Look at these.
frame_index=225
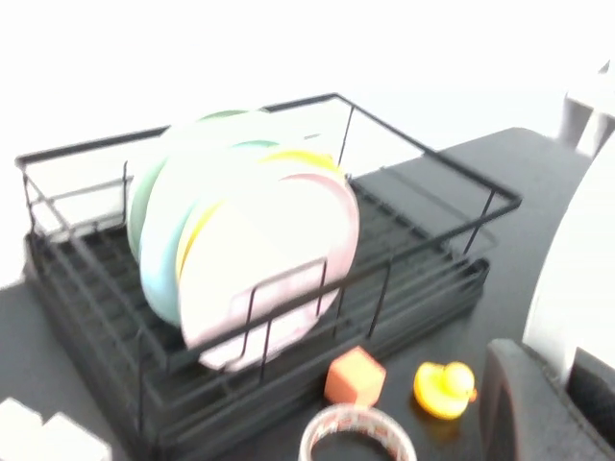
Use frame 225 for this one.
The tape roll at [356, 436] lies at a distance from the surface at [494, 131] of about 31 inches.
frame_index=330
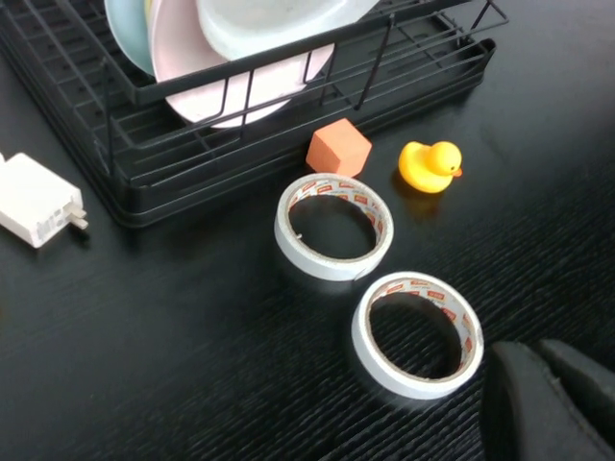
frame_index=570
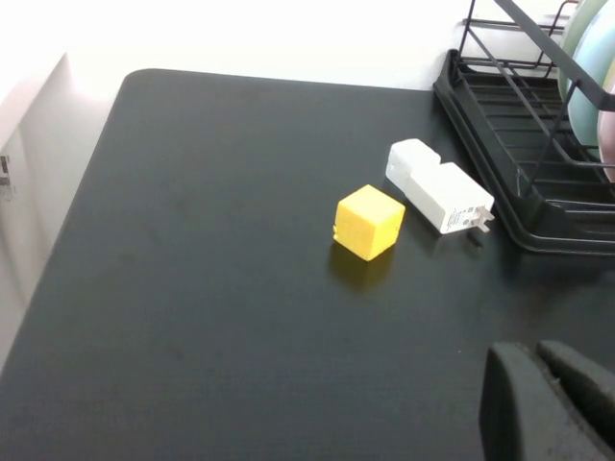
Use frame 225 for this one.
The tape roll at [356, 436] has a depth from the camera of 20 inches.
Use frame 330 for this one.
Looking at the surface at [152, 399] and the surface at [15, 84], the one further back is the surface at [15, 84].
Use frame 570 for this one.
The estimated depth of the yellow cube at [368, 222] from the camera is 16 inches.
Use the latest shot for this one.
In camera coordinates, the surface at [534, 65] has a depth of 28 inches.
